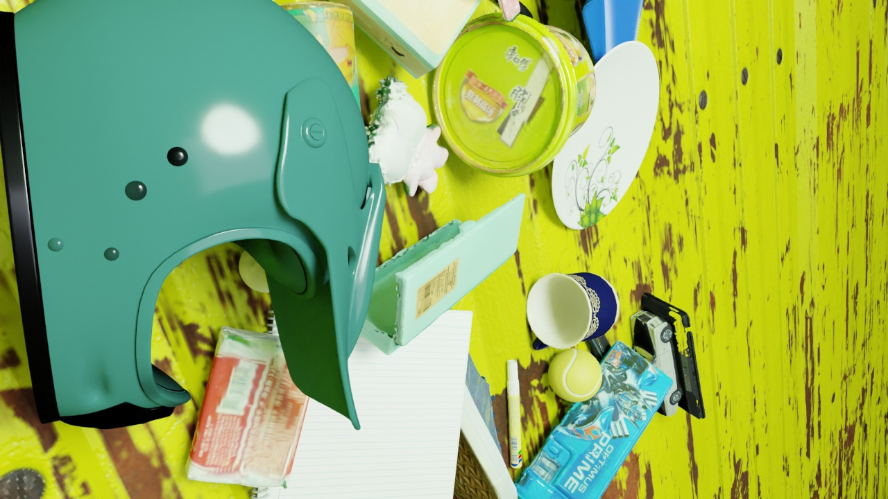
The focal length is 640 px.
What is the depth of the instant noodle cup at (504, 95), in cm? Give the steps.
Edge pixels: (517, 15), (517, 175)
True size ≈ 15.2 cm
Size in the image = 175 - 15 = 160 px
Distance from the camera = focal length · true size / size in the image = 640 · 15.2 / 160 = 60.8 cm
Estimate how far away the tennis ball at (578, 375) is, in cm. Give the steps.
Edge pixels: (574, 347), (574, 402)
True size ≈ 6.7 cm
Size in the image = 402 - 347 = 55 px
Distance from the camera = focal length · true size / size in the image = 640 · 6.7 / 55 = 78.0 cm
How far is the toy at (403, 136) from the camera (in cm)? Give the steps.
Edge pixels: (387, 77), (431, 192)
True size ≈ 11.1 cm
Size in the image = √((431 - 387)² + (192 - 77)²) = 123 px
Distance from the camera = focal length · true size / size in the image = 640 · 11.1 / 123 = 57.8 cm
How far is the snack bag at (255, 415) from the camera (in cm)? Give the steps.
Edge pixels: (270, 333), (233, 483)
True size ≈ 11.8 cm
Size in the image = √((270 - 233)² + (483 - 333)²) = 154 px
Distance from the camera = focal length · true size / size in the image = 640 · 11.8 / 154 = 49.0 cm
